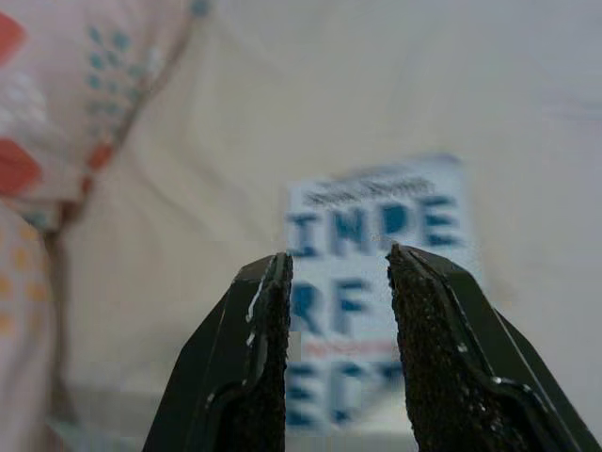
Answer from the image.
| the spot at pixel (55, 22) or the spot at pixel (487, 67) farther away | The spot at pixel (487, 67) |
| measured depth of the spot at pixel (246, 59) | 44 centimetres |
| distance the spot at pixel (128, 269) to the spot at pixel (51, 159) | 11 centimetres |
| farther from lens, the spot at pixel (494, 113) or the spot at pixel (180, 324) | The spot at pixel (494, 113) |
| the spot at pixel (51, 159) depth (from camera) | 30 centimetres |
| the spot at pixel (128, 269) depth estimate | 32 centimetres |
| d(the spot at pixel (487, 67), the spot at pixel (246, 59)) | 26 centimetres |
